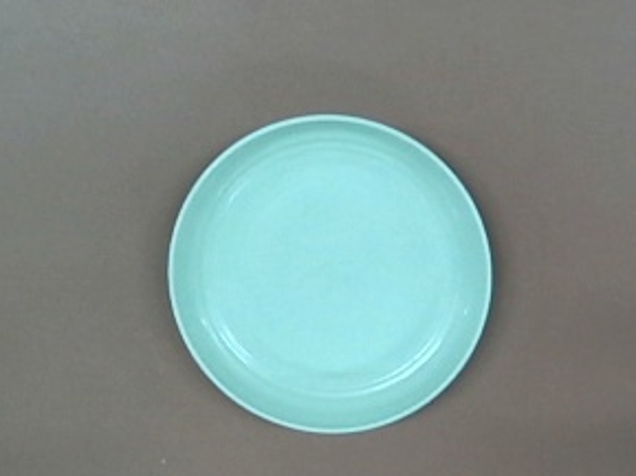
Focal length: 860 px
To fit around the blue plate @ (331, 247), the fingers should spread 8 in.
